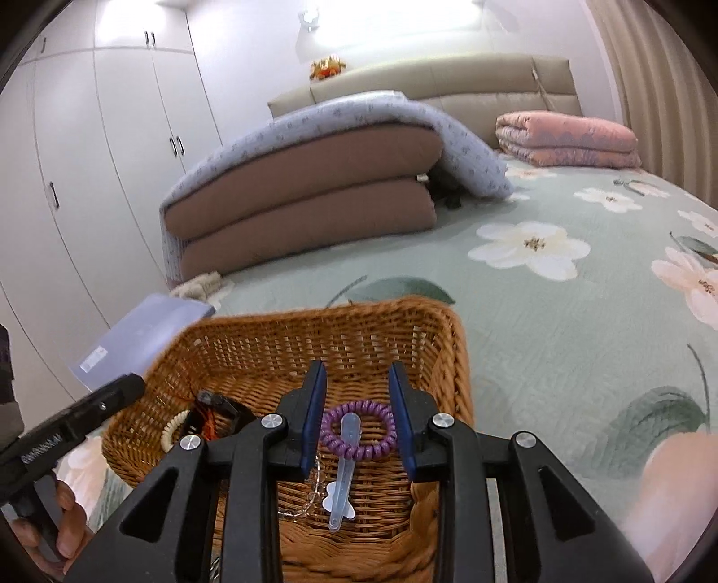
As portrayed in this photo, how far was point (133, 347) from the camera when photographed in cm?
33.1

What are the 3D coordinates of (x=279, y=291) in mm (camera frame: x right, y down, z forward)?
(-127, -13, 434)

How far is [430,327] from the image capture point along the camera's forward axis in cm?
18.9

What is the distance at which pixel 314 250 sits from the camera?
0.551 meters

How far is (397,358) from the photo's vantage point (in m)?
0.212

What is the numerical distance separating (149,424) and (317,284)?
11.96 inches

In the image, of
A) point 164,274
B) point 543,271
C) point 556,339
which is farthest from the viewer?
point 164,274

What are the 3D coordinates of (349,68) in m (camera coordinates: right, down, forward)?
(-0.048, -1.383, 1.229)

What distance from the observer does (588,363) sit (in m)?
0.165

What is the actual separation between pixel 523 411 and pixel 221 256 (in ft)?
1.956

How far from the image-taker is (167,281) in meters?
0.661

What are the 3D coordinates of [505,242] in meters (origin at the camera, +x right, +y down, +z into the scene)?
(0.225, -0.086, 0.371)

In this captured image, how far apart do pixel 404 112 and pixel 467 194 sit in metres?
0.301

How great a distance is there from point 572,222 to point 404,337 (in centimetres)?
41.9

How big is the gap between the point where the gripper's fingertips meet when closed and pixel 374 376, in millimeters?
92

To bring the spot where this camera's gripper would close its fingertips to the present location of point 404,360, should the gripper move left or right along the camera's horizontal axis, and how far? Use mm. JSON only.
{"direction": "right", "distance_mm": 35}

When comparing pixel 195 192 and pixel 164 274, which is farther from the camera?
pixel 164 274

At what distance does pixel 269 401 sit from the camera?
8.85 inches

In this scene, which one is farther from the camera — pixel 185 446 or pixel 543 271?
pixel 543 271

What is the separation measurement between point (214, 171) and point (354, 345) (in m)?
0.491

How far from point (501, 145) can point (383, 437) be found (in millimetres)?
1482

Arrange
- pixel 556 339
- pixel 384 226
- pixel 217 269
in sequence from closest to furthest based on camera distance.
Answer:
pixel 556 339 → pixel 384 226 → pixel 217 269

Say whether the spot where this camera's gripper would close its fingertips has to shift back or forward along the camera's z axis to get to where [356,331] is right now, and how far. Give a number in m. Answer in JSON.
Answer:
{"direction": "forward", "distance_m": 0.088}

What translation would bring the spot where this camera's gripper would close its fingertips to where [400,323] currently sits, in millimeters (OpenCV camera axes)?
(31, -19, 74)

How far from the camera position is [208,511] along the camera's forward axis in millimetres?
52

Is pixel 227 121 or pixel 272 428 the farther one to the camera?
pixel 227 121

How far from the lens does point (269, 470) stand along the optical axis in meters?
0.062
